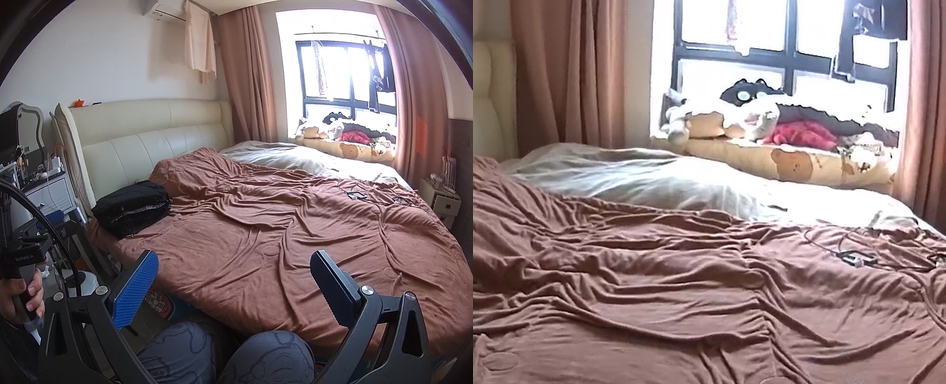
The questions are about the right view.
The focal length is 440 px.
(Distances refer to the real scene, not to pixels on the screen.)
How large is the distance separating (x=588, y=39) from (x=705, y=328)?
1425 millimetres

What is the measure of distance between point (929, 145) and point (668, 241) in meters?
1.365

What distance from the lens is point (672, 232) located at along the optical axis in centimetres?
109.6

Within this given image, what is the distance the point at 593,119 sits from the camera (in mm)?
1785

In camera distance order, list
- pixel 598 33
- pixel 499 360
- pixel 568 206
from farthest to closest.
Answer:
pixel 598 33 > pixel 568 206 > pixel 499 360

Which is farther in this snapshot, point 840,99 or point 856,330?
point 840,99

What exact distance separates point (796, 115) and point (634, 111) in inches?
30.18

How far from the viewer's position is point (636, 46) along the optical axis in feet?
5.945

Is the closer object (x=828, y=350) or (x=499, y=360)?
(x=499, y=360)

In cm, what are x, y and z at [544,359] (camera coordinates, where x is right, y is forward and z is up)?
(-21.8, 51.9, -22.1)

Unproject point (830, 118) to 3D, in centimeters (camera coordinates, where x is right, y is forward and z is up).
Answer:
(59.2, 207.1, 36.8)

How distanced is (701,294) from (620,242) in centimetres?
27.5

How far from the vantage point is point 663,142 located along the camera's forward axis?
1883 millimetres

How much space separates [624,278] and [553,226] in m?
0.322

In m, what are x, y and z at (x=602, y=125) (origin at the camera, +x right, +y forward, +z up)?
(-0.443, 1.792, 0.286)

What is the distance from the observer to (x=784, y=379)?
0.533 m

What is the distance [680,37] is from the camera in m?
2.517

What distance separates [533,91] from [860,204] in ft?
4.571

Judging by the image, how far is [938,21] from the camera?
5.420ft

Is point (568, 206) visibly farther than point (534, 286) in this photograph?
Yes

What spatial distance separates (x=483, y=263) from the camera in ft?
2.285

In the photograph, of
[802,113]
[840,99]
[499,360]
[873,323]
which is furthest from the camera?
[840,99]

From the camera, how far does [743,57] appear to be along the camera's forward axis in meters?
2.582
